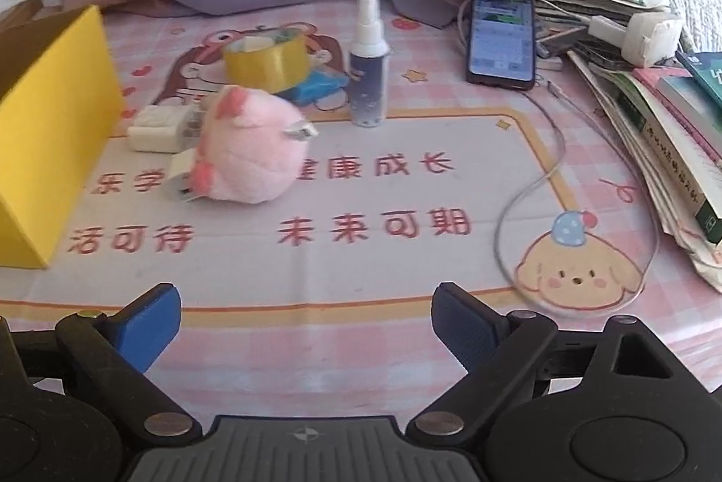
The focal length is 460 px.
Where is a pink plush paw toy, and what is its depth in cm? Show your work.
Location: (248, 152)
Endpoints: (239, 202), (268, 93)
Apparent size = √((268 − 239)² + (202 − 93)²) = 113 px
Physical size ≈ 7.7 cm
Depth = focal length × physical size / apparent size = 460 × 7.7 / 113 = 31.3 cm
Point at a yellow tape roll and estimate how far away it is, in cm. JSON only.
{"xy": [265, 63], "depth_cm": 40.0}
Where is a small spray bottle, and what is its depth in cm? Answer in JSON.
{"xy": [369, 64], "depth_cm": 35.5}
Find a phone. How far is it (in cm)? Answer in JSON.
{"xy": [499, 28], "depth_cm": 44.6}
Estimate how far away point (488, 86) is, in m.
0.44
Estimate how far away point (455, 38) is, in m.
0.52
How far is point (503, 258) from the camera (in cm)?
28.5
